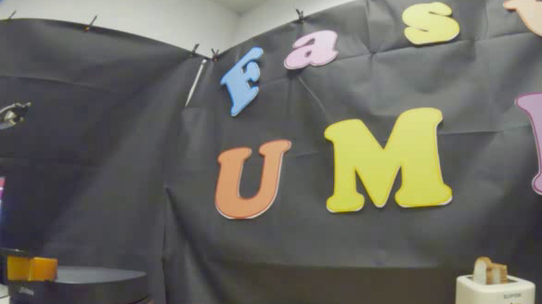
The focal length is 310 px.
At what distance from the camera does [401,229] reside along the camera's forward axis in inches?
27.68

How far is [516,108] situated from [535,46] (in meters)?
0.300

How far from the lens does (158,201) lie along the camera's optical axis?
1.257 meters

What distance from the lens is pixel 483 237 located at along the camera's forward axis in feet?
1.873

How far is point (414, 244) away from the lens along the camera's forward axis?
667mm

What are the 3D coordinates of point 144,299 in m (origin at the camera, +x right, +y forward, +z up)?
(-0.213, 0.398, -0.237)

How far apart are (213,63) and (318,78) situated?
0.765 m

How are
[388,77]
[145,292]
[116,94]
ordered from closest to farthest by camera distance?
[145,292], [388,77], [116,94]

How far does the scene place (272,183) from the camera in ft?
3.359

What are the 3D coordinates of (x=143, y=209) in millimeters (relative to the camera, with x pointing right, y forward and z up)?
(-549, 1210, -229)

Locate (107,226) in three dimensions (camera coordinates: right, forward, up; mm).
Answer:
(-690, 1104, -278)

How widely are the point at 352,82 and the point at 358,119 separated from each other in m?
0.174

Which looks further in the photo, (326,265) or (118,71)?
(118,71)

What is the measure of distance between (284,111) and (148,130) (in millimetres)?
641

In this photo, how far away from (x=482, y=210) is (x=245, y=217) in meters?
0.745

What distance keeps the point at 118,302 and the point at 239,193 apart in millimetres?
772

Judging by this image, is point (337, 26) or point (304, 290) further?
point (337, 26)

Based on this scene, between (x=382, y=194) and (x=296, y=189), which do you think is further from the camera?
(x=296, y=189)

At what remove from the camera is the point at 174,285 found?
1.124m

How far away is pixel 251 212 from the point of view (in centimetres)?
102.6

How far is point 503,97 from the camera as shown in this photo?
652 millimetres

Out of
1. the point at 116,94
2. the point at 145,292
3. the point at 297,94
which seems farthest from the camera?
the point at 116,94

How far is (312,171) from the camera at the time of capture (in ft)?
3.101
